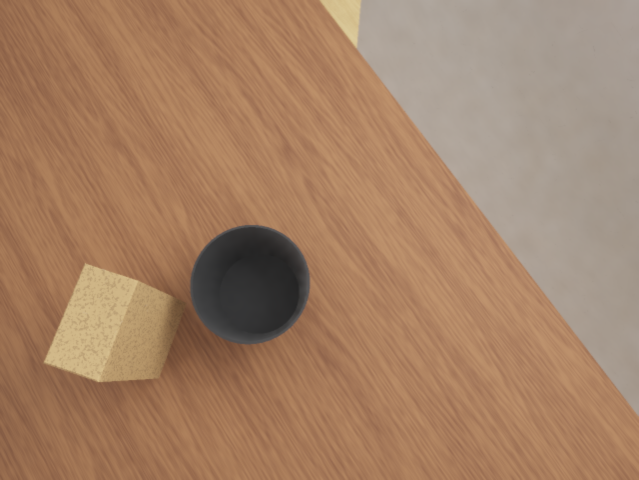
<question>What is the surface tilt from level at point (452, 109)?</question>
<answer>90 degrees</answer>
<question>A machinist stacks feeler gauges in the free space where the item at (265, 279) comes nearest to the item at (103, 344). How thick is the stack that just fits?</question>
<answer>1.5 cm</answer>
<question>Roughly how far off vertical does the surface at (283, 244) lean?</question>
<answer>9 degrees</answer>
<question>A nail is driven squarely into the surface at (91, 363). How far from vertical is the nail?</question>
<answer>0 degrees</answer>
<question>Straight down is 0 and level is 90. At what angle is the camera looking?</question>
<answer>13 degrees</answer>
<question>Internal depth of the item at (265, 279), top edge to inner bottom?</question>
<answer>4.5 cm</answer>
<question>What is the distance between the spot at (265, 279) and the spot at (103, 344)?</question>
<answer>12.2 cm</answer>
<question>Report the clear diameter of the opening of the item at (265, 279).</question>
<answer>6.7 cm</answer>
